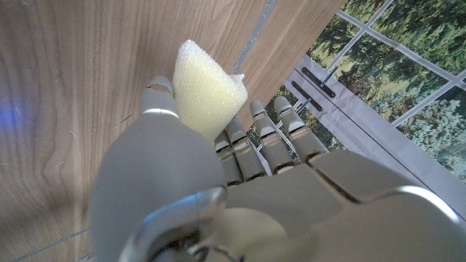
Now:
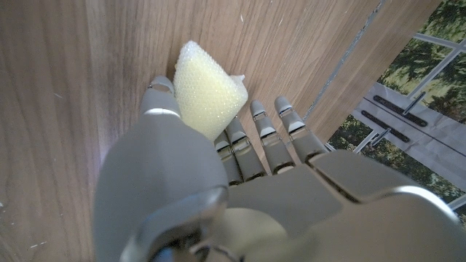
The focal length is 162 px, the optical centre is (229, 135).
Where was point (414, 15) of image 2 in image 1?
out of view
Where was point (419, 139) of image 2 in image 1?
[328, 108]
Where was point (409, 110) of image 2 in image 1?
[325, 83]
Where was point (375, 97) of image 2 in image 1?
[303, 69]
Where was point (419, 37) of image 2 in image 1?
[340, 14]
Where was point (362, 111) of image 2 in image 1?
[292, 82]
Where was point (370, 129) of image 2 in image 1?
[296, 99]
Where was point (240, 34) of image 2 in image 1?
out of view
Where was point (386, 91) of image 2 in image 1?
[312, 63]
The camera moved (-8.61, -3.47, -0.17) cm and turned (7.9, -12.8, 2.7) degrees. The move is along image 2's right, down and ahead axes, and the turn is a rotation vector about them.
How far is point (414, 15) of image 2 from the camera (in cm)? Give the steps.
In image 1: out of view, so can't triangulate
Depth: about 33.5 cm
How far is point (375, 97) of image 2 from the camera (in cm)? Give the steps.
In image 1: (303, 69)
Lens distortion: small, but non-square pixels can throw off triangulation
Depth: about 45.5 cm
